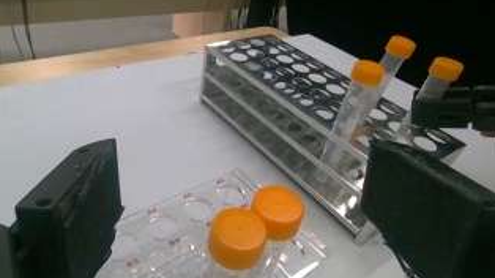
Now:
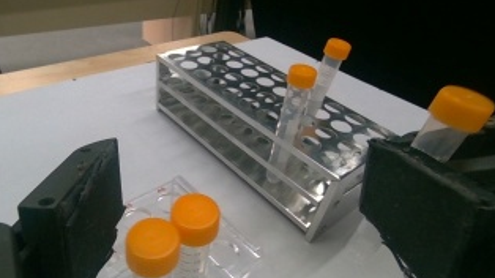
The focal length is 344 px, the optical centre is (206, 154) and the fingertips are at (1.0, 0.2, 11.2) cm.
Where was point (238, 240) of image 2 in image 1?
[303, 238]
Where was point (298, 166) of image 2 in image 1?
[353, 166]
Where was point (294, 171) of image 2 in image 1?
[347, 171]
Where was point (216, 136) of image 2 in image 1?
[264, 131]
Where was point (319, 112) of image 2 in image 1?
[375, 112]
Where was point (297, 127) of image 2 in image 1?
[354, 125]
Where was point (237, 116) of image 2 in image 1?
[290, 111]
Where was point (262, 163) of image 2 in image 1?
[313, 161]
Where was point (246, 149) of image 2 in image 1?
[297, 145]
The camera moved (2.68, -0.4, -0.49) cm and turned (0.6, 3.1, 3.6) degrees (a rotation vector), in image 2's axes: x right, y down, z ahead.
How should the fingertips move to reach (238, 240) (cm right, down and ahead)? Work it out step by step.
Same point in image 1: (303, 238)
Lens distortion: small
Without the rotation = (303, 238) rotated by (-0.6, -3.1, -3.6) degrees = (289, 235)
Parallax in x = 289 - 238 = 51 px
Pixels from centre = 289 - 206 = 83 px
Depth = (focal length × move right - pixels from centre × move ahead) / parallax = (344 × 2.68 - 83 × (-0.49)) / 51 = (921.92 - (-40.67)) / 51 = 962.59 / 51 = 18.9 cm
Right of the camera = (x - centre x) × depth / focal length = (238 - 206) × 18.9 / 344 = 1.8 cm
Down from the camera = (y - centre y) × depth / focal length = (240 - 154) × 18.9 / 344 = 4.7 cm
From the fingertips = (right, down, depth) - fingertips = (1.8, 4.7, 18.9) - (1.0, 0.2, 11.2) = (0.8, 4.5, 7.7) cm
Between the fingers? no
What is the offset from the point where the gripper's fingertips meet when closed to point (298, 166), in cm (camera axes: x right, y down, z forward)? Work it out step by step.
Same point in image 1: (353, 166)
Lens distortion: small
Without the rotation = (353, 166) rotated by (-0.6, -3.1, -3.6) degrees = (332, 161)
Parallax in x = 332 - 298 = 34 px
Pixels from centre = 332 - 206 = 126 px
Depth = (focal length × move right - pixels from centre × move ahead) / parallax = (344 × 2.68 - 126 × (-0.49)) / 34 = (921.92 - (-61.74)) / 34 = 983.66 / 34 = 28.9 cm
Right of the camera = (x - centre x) × depth / focal length = (298 - 206) × 28.9 / 344 = 7.7 cm
Down from the camera = (y - centre y) × depth / focal length = (166 - 154) × 28.9 / 344 = 1.0 cm
From the fingertips = (right, down, depth) - fingertips = (7.7, 1.0, 28.9) - (1.0, 0.2, 11.2) = (6.7, 0.8, 17.7) cm
Between the fingers? no
